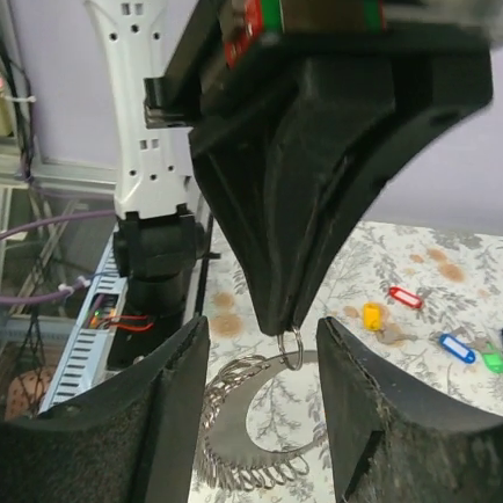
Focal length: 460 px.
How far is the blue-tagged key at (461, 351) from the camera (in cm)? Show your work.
Physical span: about 4.8 cm
Endpoints: (440, 336), (474, 360)
Span in pixels = sqrt((474 - 440)^2 + (360 - 336)^2) = 42 px
Depth = focal length * physical span / span in pixels = 460 * 4.8 / 42 = 52.6 cm
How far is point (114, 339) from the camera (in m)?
0.49
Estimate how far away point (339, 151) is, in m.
0.11
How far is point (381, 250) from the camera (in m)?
0.69
